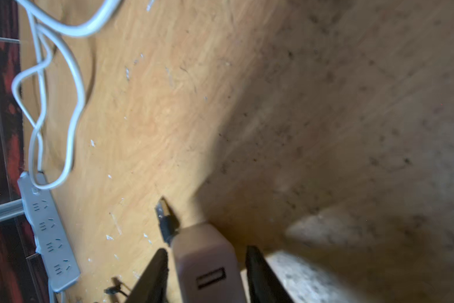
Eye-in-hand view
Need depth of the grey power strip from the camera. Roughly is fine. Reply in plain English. The grey power strip sits about 401 millimetres away.
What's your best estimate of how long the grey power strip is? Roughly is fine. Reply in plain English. I'd say 242 millimetres.
